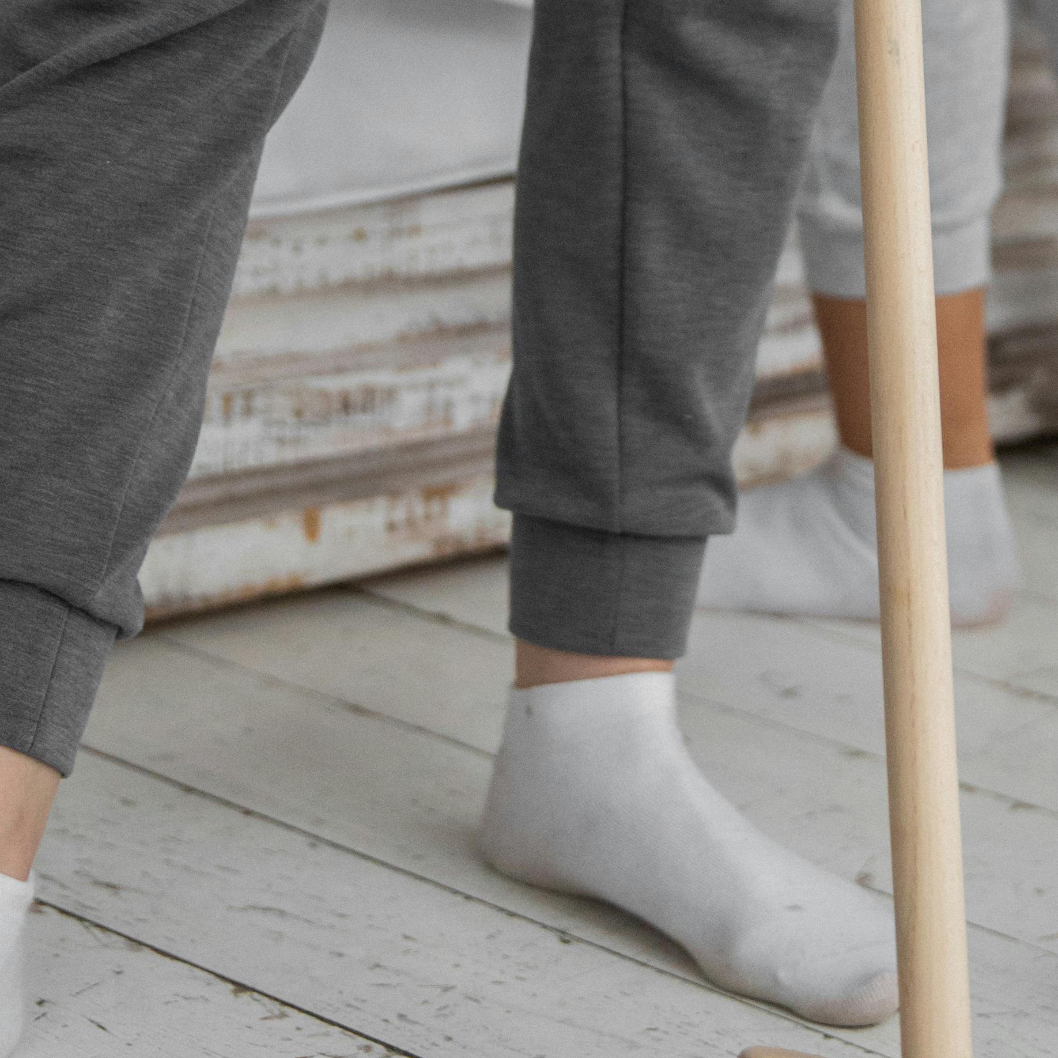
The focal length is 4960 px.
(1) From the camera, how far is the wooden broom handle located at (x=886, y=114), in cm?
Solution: 194.3 centimeters
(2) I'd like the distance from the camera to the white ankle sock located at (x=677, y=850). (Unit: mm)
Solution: 2249 millimeters
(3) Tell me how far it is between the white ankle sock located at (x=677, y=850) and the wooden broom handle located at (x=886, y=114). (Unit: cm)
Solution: 46.1 centimeters
